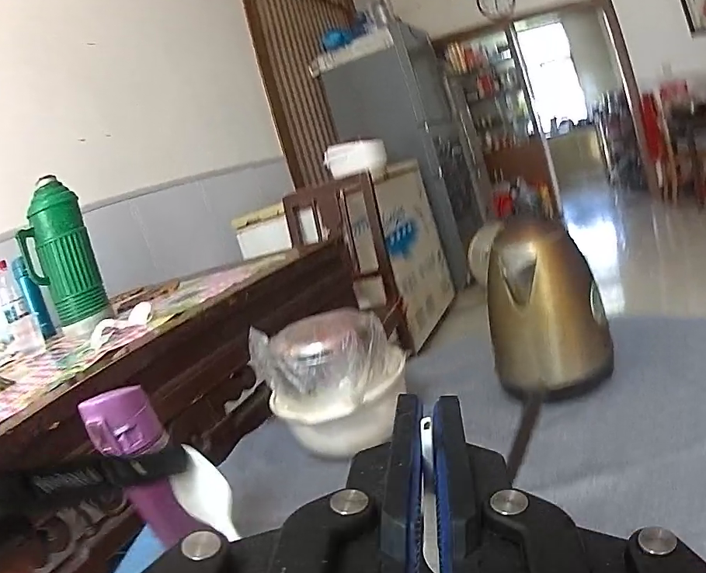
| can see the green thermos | Yes. |
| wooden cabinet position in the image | <166, 348> |
